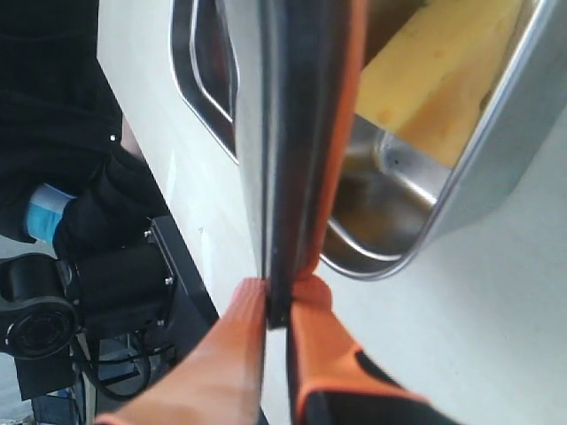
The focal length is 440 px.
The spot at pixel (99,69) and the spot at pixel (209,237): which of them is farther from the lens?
The spot at pixel (99,69)
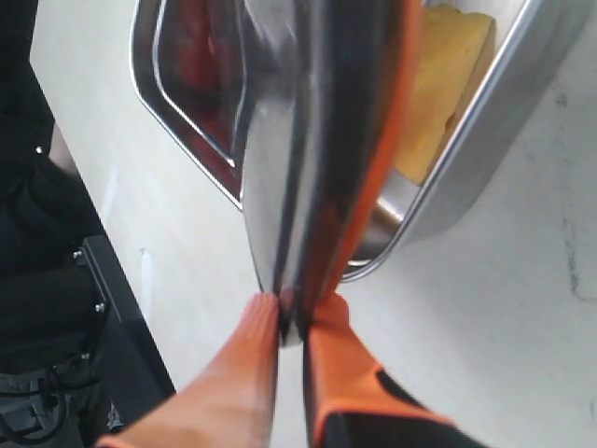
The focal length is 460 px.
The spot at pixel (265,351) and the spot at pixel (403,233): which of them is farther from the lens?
The spot at pixel (403,233)
